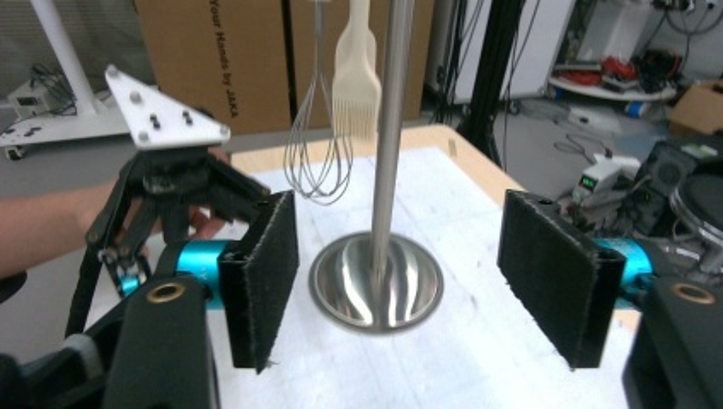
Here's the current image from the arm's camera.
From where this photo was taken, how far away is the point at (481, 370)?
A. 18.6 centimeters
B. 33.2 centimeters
B.

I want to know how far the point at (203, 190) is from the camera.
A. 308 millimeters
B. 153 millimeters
A.

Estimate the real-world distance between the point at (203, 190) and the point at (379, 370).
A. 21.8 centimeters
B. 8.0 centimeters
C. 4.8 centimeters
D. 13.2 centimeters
A.

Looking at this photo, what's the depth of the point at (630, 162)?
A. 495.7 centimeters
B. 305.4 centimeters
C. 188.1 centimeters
C.

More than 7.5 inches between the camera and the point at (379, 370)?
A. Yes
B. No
A.

